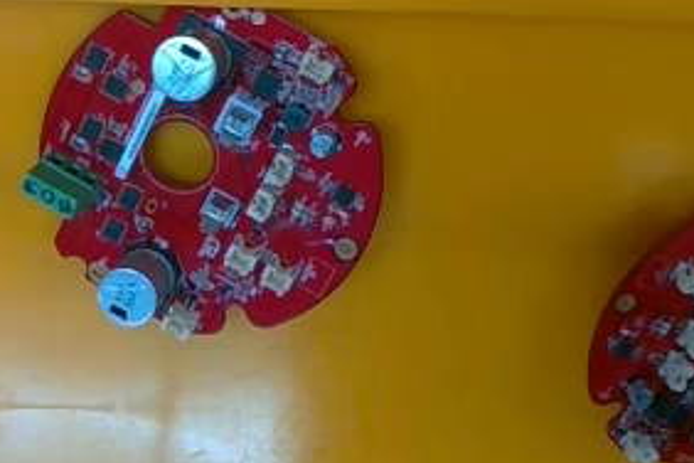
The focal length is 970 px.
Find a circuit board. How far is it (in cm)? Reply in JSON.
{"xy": [284, 200], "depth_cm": 25.4}
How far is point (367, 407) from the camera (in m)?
0.291
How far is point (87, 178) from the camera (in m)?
0.257
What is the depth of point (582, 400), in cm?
29.4
